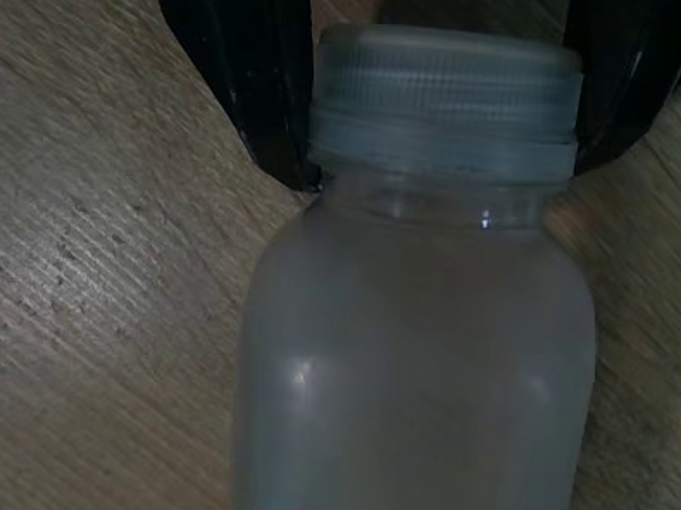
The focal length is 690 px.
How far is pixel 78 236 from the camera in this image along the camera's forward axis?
139 mm

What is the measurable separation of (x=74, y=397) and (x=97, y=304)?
2.2cm

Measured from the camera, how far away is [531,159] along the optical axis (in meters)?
0.09

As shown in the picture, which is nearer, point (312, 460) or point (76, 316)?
point (312, 460)

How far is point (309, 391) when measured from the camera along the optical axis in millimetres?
91

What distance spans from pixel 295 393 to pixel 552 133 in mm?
47

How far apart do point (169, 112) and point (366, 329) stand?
6.5 cm

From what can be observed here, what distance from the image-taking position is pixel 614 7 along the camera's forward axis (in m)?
0.08

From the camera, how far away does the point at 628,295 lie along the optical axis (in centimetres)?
12.6

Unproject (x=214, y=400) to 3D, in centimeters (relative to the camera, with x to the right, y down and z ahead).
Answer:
(-2.6, 3.0, 14.4)

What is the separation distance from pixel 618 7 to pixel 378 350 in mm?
49

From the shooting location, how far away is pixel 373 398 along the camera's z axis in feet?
0.29

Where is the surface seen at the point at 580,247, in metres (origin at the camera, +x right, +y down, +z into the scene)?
(0.044, -0.001, 0.126)

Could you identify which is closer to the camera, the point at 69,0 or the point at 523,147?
the point at 523,147

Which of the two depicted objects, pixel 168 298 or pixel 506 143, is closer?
pixel 506 143

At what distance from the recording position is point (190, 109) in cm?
13.0

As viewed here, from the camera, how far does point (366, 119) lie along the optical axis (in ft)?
0.28
